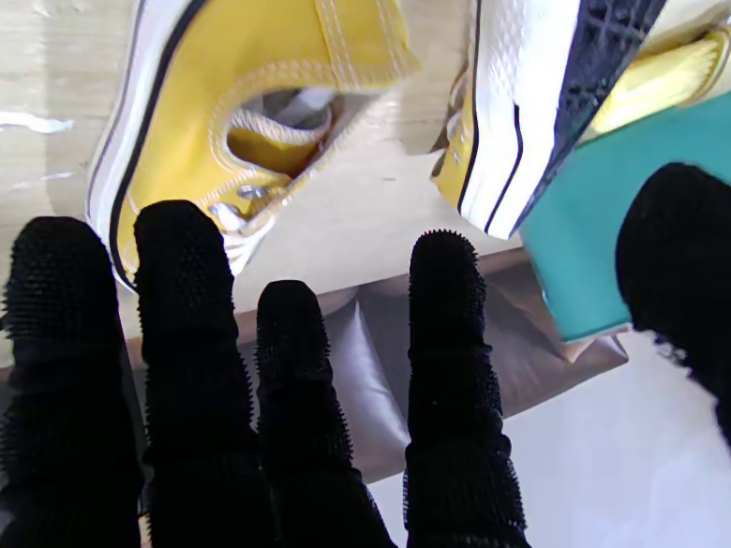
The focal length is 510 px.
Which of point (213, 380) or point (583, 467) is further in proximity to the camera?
point (583, 467)

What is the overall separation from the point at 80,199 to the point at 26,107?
7.3 cm

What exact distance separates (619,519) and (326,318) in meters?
0.419

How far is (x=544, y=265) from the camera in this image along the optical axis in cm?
45.1

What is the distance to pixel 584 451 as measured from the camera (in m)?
0.668

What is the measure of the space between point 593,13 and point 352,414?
490 millimetres

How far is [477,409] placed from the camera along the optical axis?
0.112 m

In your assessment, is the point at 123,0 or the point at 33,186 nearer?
the point at 123,0

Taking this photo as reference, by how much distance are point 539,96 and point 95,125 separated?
0.563ft

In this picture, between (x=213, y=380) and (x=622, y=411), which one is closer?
(x=213, y=380)

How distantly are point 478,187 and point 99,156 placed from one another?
181 mm

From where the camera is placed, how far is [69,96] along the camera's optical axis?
17.4 cm

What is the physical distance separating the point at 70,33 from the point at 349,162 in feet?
0.605

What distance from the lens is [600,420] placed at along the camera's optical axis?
2.287 feet

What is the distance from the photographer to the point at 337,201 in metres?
0.368

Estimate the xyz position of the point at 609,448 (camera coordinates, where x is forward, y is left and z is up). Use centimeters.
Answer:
(68.3, -30.2, -21.9)

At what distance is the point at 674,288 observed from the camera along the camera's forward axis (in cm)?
7.4

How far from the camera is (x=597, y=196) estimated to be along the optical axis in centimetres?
43.1

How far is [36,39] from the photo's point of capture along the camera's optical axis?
0.147 m

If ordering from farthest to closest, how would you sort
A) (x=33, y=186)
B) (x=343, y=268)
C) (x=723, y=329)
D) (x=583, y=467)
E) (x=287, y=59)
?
(x=583, y=467) → (x=343, y=268) → (x=33, y=186) → (x=287, y=59) → (x=723, y=329)

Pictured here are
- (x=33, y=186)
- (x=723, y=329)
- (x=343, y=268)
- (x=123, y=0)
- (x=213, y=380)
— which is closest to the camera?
(x=723, y=329)

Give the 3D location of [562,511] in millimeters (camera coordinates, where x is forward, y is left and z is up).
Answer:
(622, -224, -275)

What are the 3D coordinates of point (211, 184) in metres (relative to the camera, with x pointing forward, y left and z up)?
(0.157, 0.049, 0.029)
